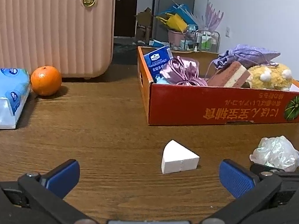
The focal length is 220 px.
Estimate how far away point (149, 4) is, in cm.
434.2
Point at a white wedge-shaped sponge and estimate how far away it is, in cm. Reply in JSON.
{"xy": [178, 159], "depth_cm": 24.6}
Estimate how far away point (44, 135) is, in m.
0.29
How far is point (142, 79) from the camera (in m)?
0.42
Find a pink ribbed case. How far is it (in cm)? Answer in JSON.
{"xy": [48, 23], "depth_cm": 39.1}
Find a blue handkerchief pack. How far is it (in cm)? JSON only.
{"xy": [158, 61], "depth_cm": 43.7}
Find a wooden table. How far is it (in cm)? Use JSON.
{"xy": [98, 134], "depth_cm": 31.0}
